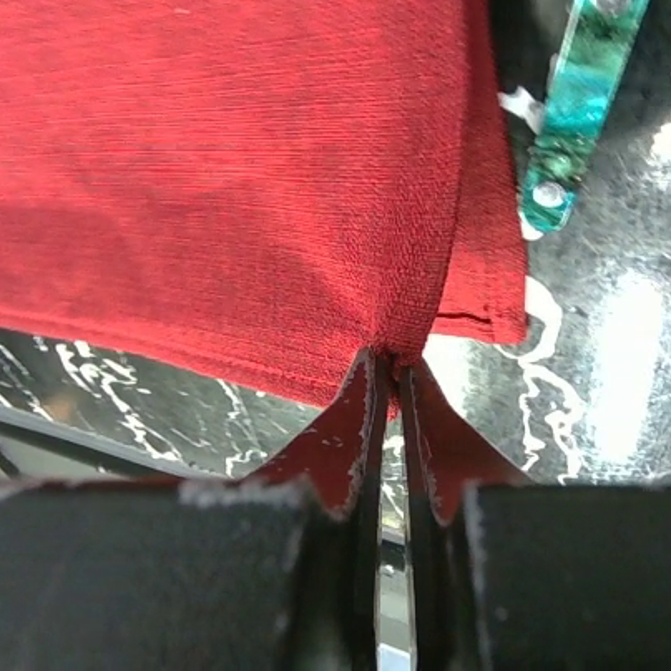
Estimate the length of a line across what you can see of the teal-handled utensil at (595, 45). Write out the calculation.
Physical size ≈ 1.2 cm
Endpoints: (566, 35), (628, 57)
Size in pixels = √((628 - 566)² + (57 - 35)²) = 66 px
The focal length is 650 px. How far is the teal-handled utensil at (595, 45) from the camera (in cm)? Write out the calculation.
Distance from the camera = focal length · physical size / size in pixels = 650 · 1.2 / 66 = 11.8 cm
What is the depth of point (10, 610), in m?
0.030
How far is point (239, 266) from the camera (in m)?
0.193
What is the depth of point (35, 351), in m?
0.329
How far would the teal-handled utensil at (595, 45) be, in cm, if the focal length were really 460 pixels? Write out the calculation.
Distance from the camera = focal length · physical size / size in pixels = 460 · 1.2 / 66 = 8.4 cm
